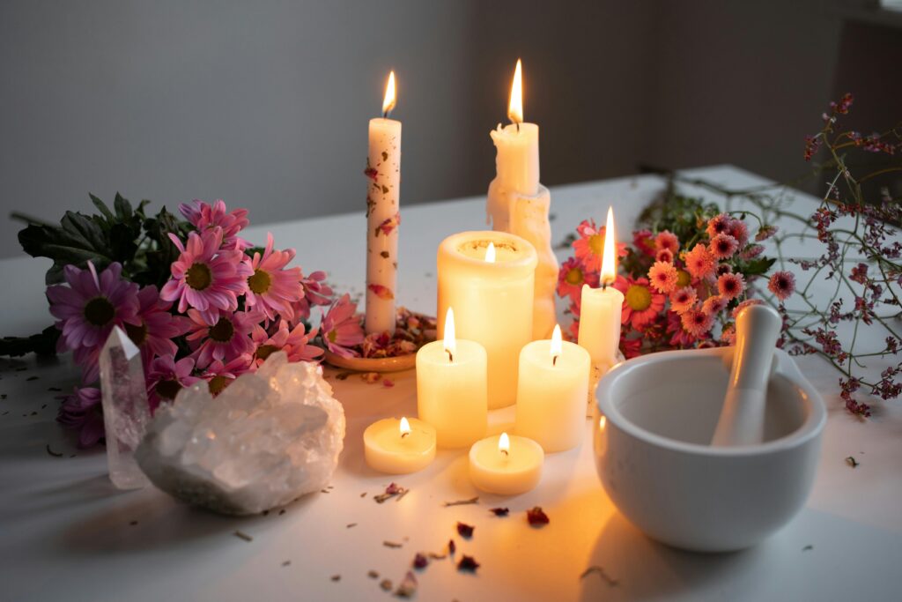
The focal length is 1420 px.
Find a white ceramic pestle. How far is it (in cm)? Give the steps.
Position in the image: (749, 377)
Endpoints: (736, 444), (763, 305)
Apparent size = √((763 - 736)² + (444 - 305)²) = 142 px
Real size ≈ 7.7 cm
Depth = focal length · real size / apparent size = 1420 · 7.7 / 142 = 77.0 cm
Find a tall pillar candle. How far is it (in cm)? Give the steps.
Position in the image: (524, 201)
Endpoints: (519, 61), (546, 337)
Apparent size = √((546 - 519)² + (337 - 61)²) = 277 px
Real size ≈ 17.8 cm
Depth = focal length · real size / apparent size = 1420 · 17.8 / 277 = 91.2 cm
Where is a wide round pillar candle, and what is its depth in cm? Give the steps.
Position in the image: (491, 300)
Endpoints: (478, 233), (509, 405)
Apparent size = √((509 - 478)² + (405 - 233)²) = 175 px
Real size ≈ 10.8 cm
Depth = focal length · real size / apparent size = 1420 · 10.8 / 175 = 87.6 cm
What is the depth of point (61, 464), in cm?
82.9
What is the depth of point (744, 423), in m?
0.77
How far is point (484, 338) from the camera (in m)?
0.88
